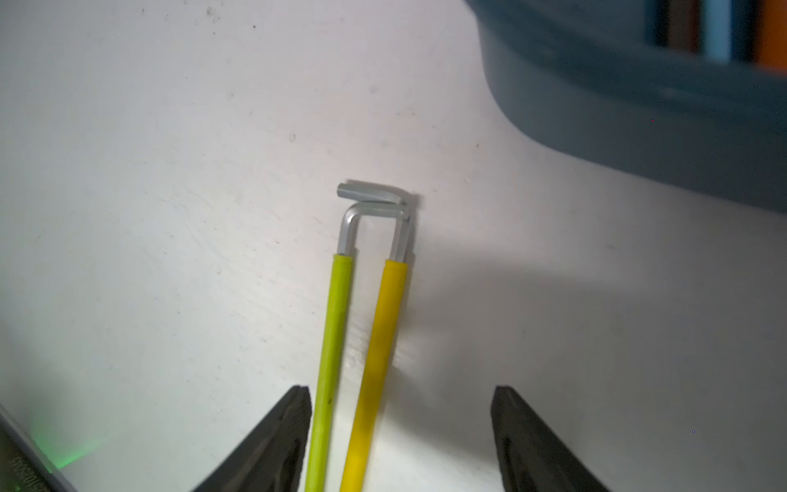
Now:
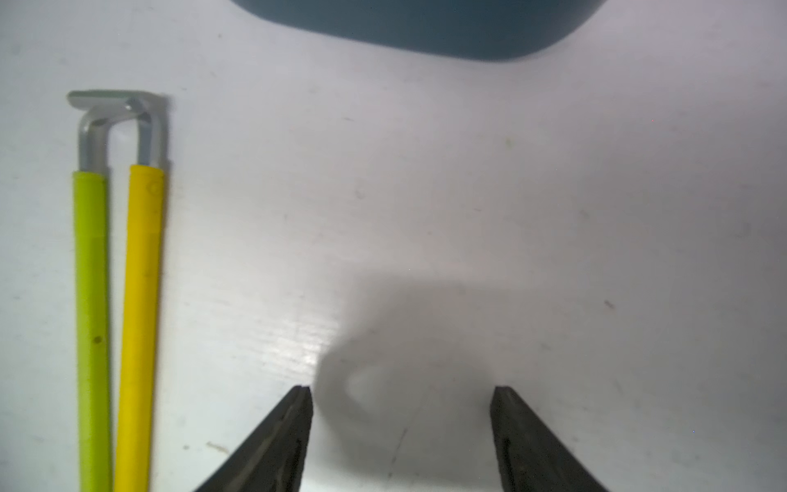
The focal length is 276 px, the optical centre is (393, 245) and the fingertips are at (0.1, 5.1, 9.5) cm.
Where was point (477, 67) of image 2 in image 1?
out of view
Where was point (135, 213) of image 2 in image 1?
[382, 303]
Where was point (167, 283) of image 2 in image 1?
[393, 364]
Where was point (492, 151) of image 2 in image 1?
out of view
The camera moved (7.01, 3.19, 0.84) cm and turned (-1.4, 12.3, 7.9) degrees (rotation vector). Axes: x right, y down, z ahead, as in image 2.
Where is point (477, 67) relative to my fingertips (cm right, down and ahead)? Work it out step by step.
Same point in image 1: out of view, so can't triangulate
Depth ≈ 9.6 cm
Right of the camera ≈ 2.9 cm
Down from the camera ≈ -5.8 cm
Offset = (right, down, depth) − fingertips = (2.9, -5.8, 9.6) − (0.1, 5.1, 9.5) = (2.8, -10.9, 0.1) cm
Between the fingers? no
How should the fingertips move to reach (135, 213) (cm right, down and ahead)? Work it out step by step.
Same point in image 1: (382, 303)
Lens distortion: small
Corrected for the turn = (382, 303) rotated by (1.4, -12.3, -7.9) degrees = (330, 303)
Disparity in x = 330 − 135 = 195 px
Pixels from centre = 330 − 393 = -63 px
Depth = (focal length × move right − pixels from centre × move ahead) ÷ disparity = (276 × 7.01 − (-63) × 0.84) ÷ 195 = (1934.76 − (-52.92)) ÷ 195 = 1987.68 ÷ 195 = 10.2 cm
Right of the camera = (x − centre x) × depth ÷ focal length = (135 − 393) × 10.2 ÷ 276 = -9.5 cm
Down from the camera = (y − centre y) × depth ÷ focal length = (213 − 245) × 10.2 ÷ 276 = -1.2 cm
Offset = (right, down, depth) − fingertips = (-9.5, -1.2, 10.2) − (0.1, 5.1, 9.5) = (-9.6, -6.3, 0.7) cm
Between the fingers? no
